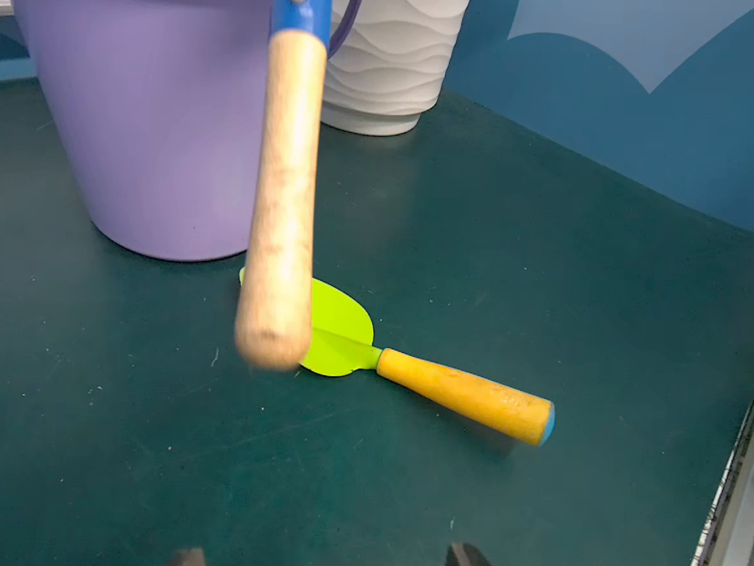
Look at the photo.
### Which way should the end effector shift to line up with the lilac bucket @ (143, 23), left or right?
To grasp the lilac bucket @ (143, 23), the jaws have to slide left.

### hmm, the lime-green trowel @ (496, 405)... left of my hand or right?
Relative to the end effector, the lime-green trowel @ (496, 405) falls on the right.

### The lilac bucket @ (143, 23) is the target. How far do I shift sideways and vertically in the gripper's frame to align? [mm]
The sideways and vertical offset from the gripper's axis to the lilac bucket @ (143, 23) is 86 mm to the left and 104 mm up.

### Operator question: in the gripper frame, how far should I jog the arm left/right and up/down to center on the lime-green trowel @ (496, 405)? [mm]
To line the gripper up with the lime-green trowel @ (496, 405) in its own frame, it should move 92 mm to the right and 67 mm down.

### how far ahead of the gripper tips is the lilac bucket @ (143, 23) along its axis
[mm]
Only counting the approach direction, the lilac bucket @ (143, 23) is forward of the fingertip plane by 172 mm.

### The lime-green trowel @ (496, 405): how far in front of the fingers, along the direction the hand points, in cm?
In the pointing direction, the distance still to close between the jaws and the lime-green trowel @ (496, 405) is 12.5 cm.

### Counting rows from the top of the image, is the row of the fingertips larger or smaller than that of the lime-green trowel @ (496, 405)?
The row number is larger for the fingertips.

